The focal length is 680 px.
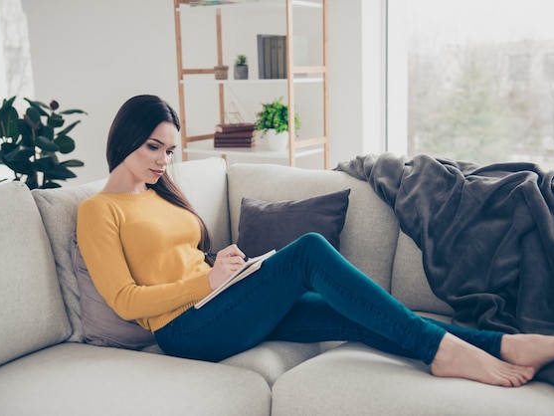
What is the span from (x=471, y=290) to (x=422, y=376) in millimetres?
467

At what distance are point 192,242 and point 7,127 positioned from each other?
4.08 feet

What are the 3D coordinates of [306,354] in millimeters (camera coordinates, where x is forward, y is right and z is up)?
(2030, 89, -437)

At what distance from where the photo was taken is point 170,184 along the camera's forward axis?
2.23 meters

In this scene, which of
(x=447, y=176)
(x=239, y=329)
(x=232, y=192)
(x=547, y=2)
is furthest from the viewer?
(x=547, y=2)

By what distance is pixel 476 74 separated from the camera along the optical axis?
352 cm

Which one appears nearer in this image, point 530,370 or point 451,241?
point 530,370

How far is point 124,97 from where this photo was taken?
4.41 m

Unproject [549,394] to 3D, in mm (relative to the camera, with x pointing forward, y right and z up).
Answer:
(1615, 649, -444)

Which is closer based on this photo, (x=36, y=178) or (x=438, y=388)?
(x=438, y=388)

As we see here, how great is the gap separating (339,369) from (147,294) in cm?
57

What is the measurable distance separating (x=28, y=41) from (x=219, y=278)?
3.38 metres

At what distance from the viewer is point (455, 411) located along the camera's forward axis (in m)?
1.55

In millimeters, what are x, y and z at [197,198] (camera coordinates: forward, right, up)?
(2545, -296, 35)

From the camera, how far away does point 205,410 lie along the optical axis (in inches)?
64.0

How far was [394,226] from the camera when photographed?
7.68 feet

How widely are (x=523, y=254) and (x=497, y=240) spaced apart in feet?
0.35

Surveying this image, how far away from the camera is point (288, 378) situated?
1.77 m

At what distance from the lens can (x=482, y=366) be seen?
1.68 m

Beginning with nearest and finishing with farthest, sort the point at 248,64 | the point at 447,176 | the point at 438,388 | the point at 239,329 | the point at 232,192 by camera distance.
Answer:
the point at 438,388, the point at 239,329, the point at 447,176, the point at 232,192, the point at 248,64

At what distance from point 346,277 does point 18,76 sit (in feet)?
11.7

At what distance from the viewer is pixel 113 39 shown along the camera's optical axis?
4.39 m

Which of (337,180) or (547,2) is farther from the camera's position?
(547,2)
